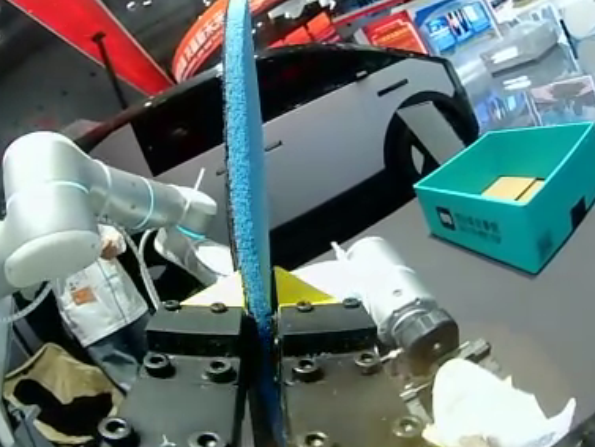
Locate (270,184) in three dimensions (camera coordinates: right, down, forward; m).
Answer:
(-0.212, -0.312, 2.634)

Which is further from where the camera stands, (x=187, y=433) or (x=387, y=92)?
(x=387, y=92)

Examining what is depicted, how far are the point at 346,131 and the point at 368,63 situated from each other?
0.65m

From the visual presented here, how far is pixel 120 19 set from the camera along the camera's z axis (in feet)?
16.36

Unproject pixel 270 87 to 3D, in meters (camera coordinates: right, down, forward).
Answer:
(-0.209, -1.102, 2.564)

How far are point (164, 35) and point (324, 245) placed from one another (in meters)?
5.96

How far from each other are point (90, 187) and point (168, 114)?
2.36m

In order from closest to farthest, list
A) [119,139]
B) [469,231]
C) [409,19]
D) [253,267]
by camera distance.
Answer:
[253,267] < [469,231] < [119,139] < [409,19]

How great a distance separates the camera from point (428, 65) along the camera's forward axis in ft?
8.86

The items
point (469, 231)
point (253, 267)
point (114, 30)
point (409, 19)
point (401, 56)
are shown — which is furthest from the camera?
point (409, 19)

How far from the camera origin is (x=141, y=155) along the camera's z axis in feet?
8.14

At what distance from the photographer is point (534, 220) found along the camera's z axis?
0.44 metres

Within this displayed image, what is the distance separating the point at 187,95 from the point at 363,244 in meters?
2.39

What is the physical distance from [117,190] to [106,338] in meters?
0.94

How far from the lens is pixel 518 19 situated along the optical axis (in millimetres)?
4868

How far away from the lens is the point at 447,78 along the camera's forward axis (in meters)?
2.76

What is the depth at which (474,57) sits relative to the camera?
5.50 m

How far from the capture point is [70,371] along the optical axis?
1.56 meters

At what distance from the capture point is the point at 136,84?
18.787 ft

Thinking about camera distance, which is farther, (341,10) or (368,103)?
(341,10)

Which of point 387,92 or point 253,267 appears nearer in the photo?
point 253,267

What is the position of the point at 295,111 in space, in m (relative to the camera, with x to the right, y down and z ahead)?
(-0.004, -0.886, 2.559)

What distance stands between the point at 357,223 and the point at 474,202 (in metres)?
2.28
